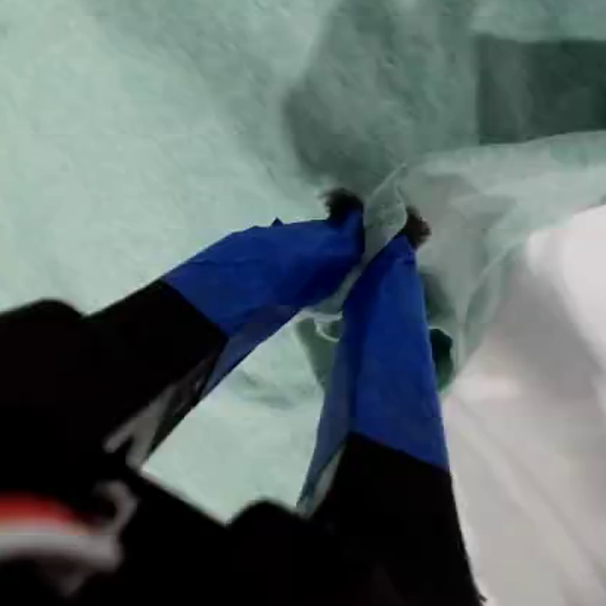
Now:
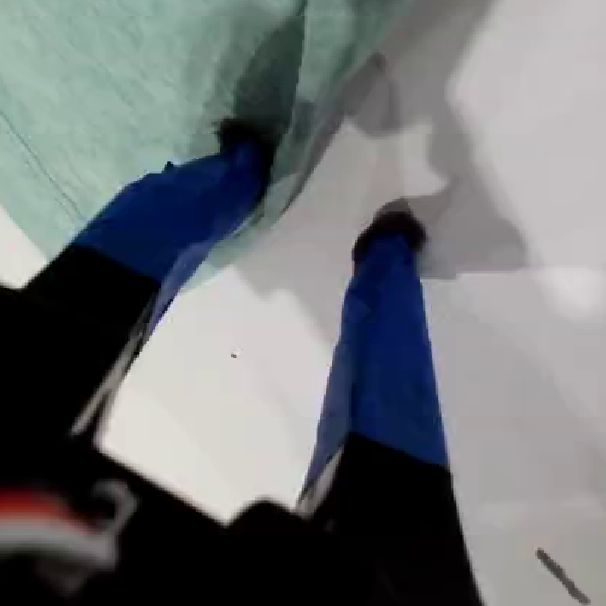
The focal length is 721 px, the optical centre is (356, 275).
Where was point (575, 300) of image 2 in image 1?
[464, 385]
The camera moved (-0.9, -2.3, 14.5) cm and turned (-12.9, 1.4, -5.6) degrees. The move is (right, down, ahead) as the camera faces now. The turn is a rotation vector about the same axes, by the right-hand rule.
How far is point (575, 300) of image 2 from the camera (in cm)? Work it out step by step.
In image 1: (464, 385)
Lens distortion: small
Corrected for the turn = (464, 385) rotated by (12.9, -1.4, 5.6) degrees = (442, 231)
Disparity in x = 442 - 575 = -133 px
Pixels from centre = 442 - 356 = 86 px
Depth = (focal length * move right - pixels from centre * move ahead) / disparity = (721 * (-0.9) - 86 * 14.5) / (-133) = (-648.9 - 1247) / (-133) = -1895.9 / (-133) = 14.3 cm
